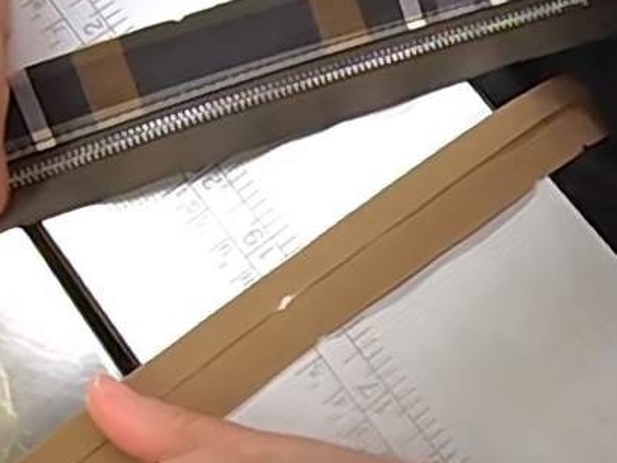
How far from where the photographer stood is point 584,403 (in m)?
0.237

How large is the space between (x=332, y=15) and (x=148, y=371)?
4.30 inches

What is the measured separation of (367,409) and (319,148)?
0.071m

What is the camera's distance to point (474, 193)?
9.42 inches

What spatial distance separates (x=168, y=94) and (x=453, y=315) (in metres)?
0.098

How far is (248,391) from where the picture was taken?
0.762ft

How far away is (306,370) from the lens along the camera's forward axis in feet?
0.769

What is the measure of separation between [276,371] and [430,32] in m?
0.104

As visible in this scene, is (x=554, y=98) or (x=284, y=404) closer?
(x=284, y=404)

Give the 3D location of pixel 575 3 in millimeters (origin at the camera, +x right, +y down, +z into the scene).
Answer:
(78, -67, 255)

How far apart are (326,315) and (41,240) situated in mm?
80

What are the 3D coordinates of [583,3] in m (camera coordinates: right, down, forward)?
(0.080, -0.067, 0.256)

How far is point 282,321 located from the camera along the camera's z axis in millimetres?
234

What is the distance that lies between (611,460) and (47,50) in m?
0.189

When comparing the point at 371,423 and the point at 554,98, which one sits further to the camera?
the point at 554,98

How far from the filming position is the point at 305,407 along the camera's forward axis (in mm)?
233

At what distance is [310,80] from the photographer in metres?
0.242

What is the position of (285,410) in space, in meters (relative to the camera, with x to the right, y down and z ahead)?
(-0.006, 0.047, 0.233)

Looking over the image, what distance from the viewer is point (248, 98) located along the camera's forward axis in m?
0.239

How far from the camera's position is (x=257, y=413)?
0.761 feet

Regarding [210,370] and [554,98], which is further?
[554,98]
